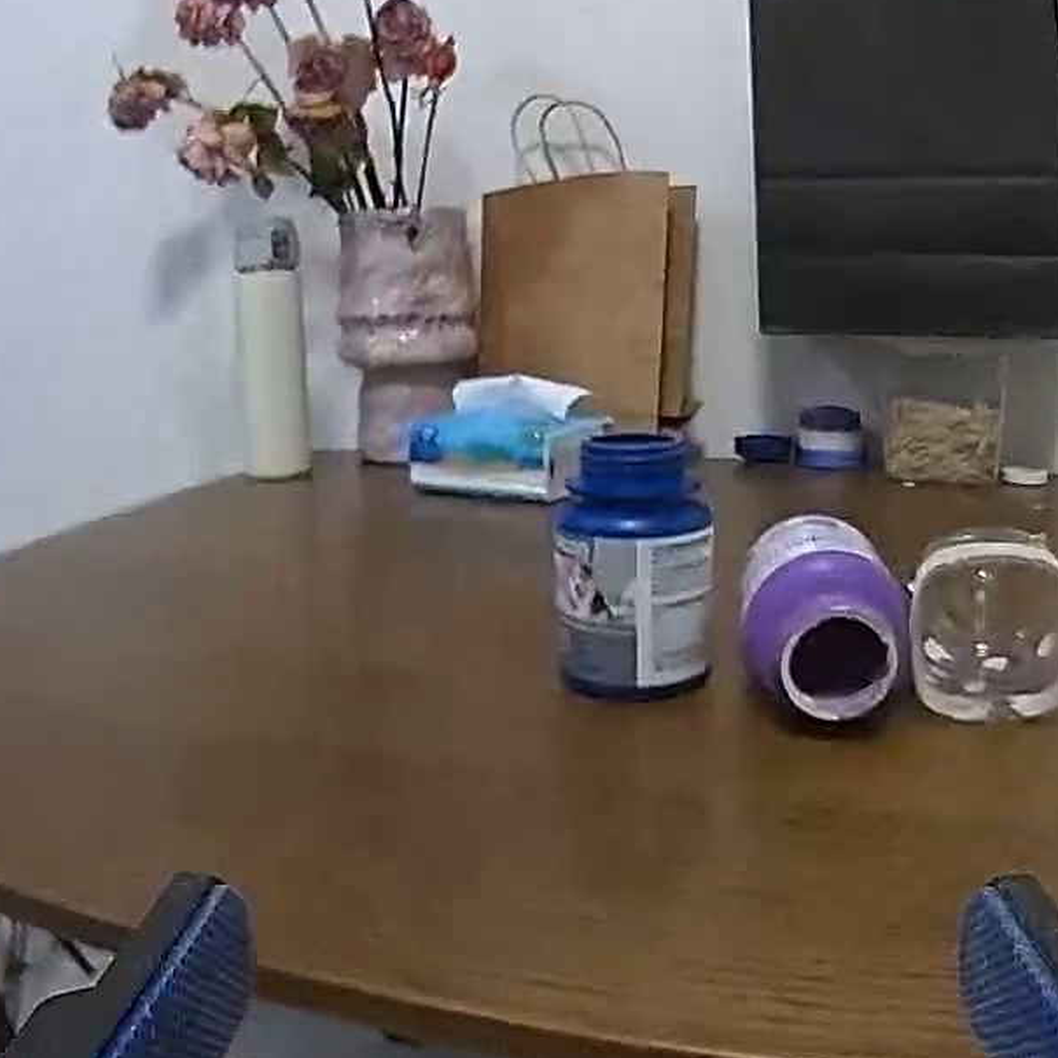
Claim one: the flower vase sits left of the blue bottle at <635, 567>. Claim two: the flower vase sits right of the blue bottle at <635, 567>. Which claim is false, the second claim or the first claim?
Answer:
the second claim
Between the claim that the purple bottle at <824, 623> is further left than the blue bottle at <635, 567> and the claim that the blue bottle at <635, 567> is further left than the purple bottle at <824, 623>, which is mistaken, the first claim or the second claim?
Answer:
the first claim
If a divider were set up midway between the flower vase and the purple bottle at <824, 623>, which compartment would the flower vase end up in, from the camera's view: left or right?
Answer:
left
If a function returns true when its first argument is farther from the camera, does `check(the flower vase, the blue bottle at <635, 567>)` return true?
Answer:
yes
